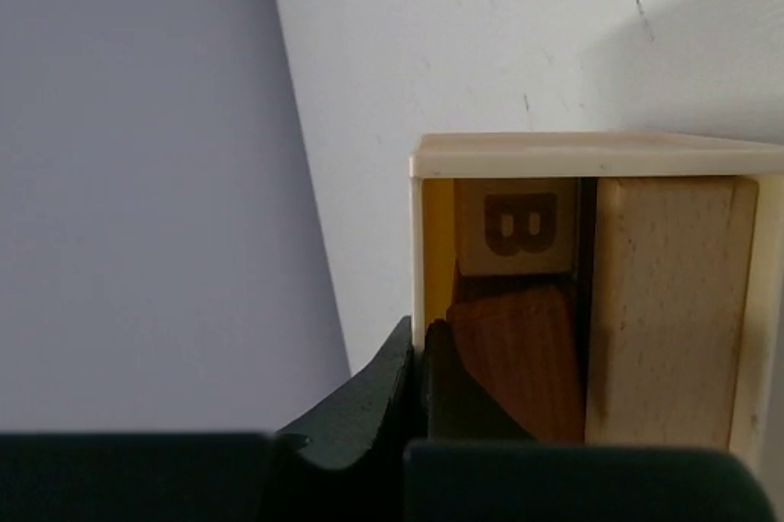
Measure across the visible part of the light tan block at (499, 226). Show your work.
True span ≈ 2.8 cm
Edge pixels: (455, 226), (574, 226)
Span in the image = 574 − 455 = 119 px
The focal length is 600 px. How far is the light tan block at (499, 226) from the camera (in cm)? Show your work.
Depth = focal length × true span / span in the image = 600 × 2.8 / 119 = 14.1 cm
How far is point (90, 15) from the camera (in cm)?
50.2
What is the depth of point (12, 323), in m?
0.445
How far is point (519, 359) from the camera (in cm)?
13.0
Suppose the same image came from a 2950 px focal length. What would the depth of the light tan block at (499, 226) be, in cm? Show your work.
Depth = focal length × true span / span in the image = 2950 × 2.8 / 119 = 69.4 cm
